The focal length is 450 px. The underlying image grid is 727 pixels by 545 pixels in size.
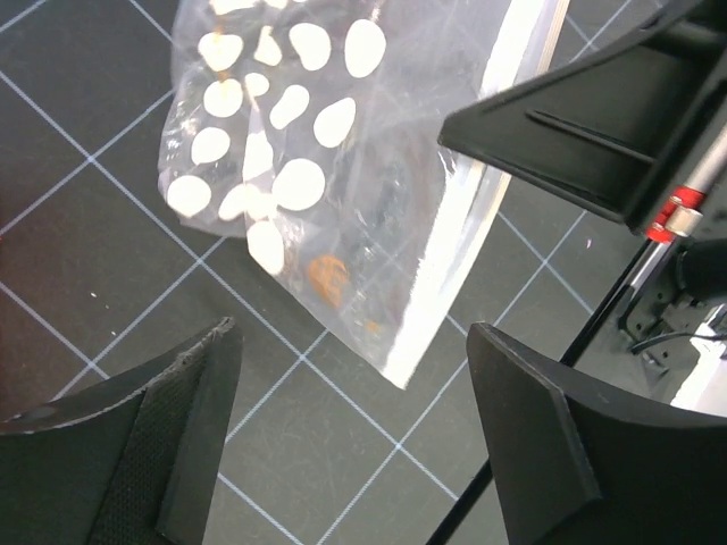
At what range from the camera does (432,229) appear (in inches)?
8.16

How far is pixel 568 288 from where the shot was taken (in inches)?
16.43

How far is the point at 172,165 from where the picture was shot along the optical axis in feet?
1.098

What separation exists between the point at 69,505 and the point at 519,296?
0.388m

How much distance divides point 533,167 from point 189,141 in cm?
26.1

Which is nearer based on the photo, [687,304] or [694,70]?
[694,70]

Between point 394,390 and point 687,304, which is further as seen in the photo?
point 687,304

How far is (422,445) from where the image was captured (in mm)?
369

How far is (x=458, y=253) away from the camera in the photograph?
0.683ft

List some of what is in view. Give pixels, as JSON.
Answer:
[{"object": "pale zipper strip", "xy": [477, 216]}]

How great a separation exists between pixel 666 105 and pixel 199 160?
291mm

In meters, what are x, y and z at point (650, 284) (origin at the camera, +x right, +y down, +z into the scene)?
(0.277, 0.009, 0.428)

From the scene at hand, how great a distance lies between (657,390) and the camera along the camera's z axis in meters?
0.428

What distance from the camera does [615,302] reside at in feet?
1.399

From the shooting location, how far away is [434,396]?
37.5 cm

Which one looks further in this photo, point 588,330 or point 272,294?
point 588,330

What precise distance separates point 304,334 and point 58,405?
0.898ft

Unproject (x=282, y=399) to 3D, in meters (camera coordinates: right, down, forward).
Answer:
(-0.064, 0.096, 0.344)
